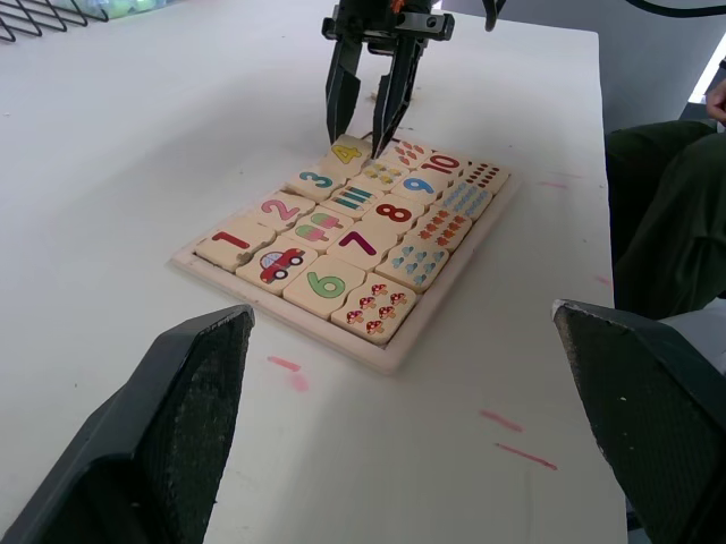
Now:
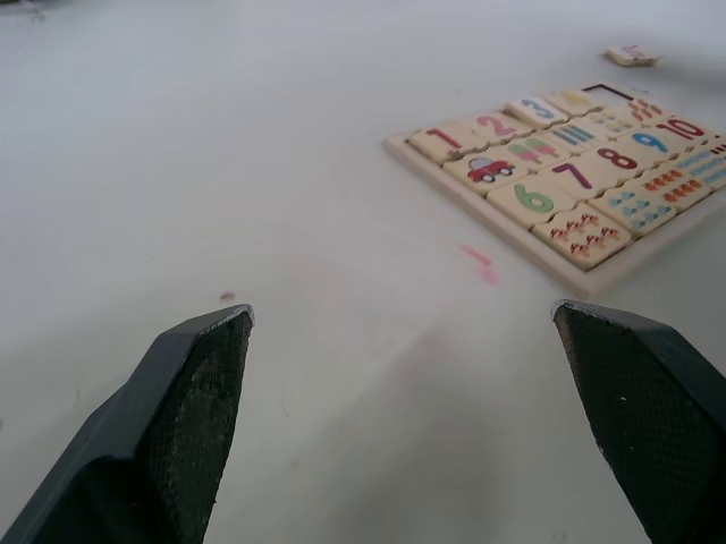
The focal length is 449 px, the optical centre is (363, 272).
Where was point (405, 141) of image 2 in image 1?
[193, 254]
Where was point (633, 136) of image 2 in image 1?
[404, 184]
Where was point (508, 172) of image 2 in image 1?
[299, 261]
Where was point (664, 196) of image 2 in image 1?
[437, 241]
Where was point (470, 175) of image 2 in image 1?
[262, 276]
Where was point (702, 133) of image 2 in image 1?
[458, 163]
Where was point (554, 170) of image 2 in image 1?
[340, 244]
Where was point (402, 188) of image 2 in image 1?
[198, 312]
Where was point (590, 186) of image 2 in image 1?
[374, 251]
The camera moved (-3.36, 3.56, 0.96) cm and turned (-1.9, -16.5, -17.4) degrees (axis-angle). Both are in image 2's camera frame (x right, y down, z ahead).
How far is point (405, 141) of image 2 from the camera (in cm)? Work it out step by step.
Match in image 1: (193, 254)
Lens distortion: small
Corrected for the turn = (193, 254) rotated by (1.9, 16.5, 17.4) degrees = (342, 212)
Shift in y = 212 − 141 = 71 px
Pixels from centre = 212 − 272 = -60 px
Depth = (focal length × move down − pixels from centre × move ahead) ÷ shift = (449 × 3.56 − (-60) × 0.96) ÷ 71 = (1598.44 − (-57.6)) ÷ 71 = 1656.04 ÷ 71 = 23.3 cm
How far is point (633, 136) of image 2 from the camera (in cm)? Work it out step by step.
Match in image 1: (404, 184)
Lens distortion: small
Corrected for the turn = (404, 184) rotated by (1.9, 16.5, 17.4) degrees = (571, 199)
Shift in y = 199 − 136 = 63 px
Pixels from centre = 199 − 272 = -73 px
Depth = (focal length × move down − pixels from centre × move ahead) ÷ shift = (449 × 3.56 − (-73) × 0.96) ÷ 63 = (1598.44 − (-70.08)) ÷ 63 = 1668.52 ÷ 63 = 26.5 cm
